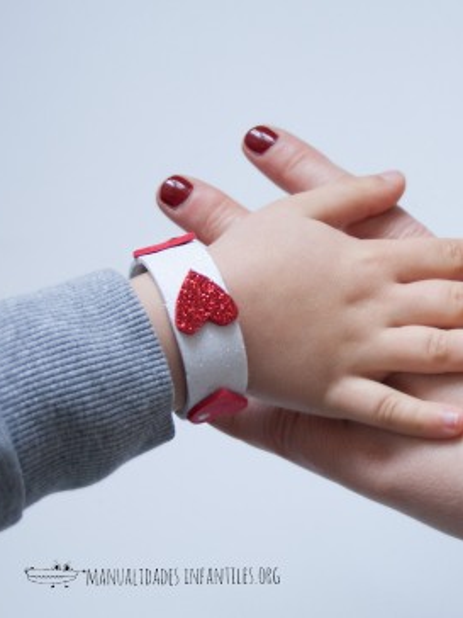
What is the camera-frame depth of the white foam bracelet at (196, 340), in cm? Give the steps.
Opposite edges: (163, 242), (227, 414)
True size across the line of sight ≈ 5.2 cm
Apparent size = √((227 − 163)² + (414 − 242)²) = 184 px
Focal length ≈ 1980 px
Depth = focal length × true size / apparent size = 1980 × 5.2 / 184 = 56.0 cm
